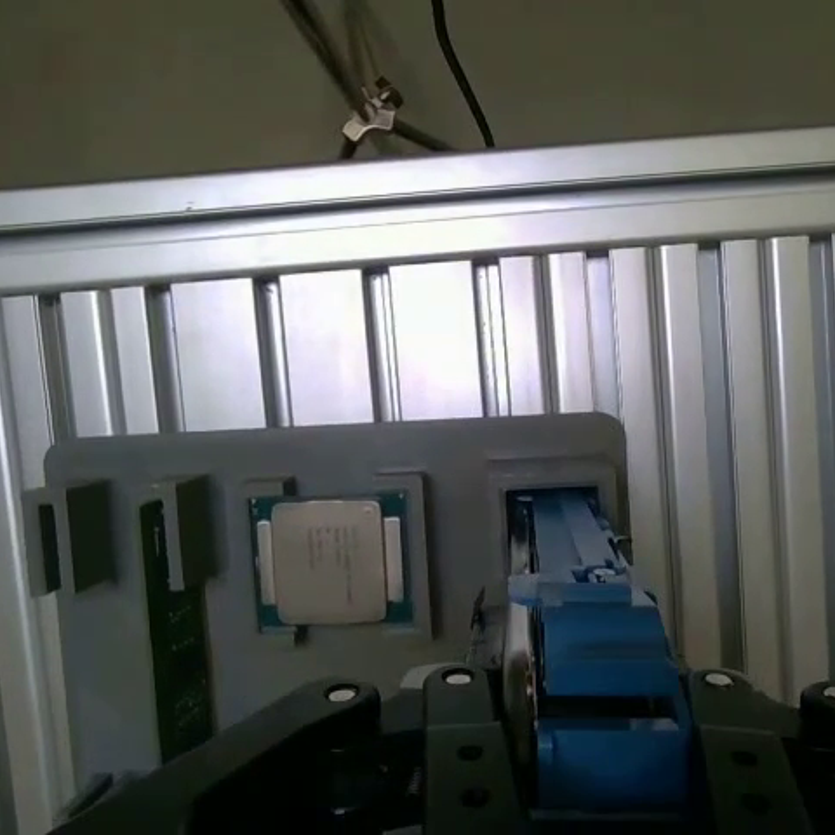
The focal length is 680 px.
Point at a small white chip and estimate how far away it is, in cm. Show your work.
Pixel: (327, 543)
Endpoints: (328, 501), (328, 623)
Size in pixels = 623 - 501 = 122 px
True size ≈ 4.2 cm
Depth = focal length · true size / size in pixels = 680 · 4.2 / 122 = 23.4 cm
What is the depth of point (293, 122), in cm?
101.9
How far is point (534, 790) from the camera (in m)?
0.094
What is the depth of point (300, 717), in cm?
9.0
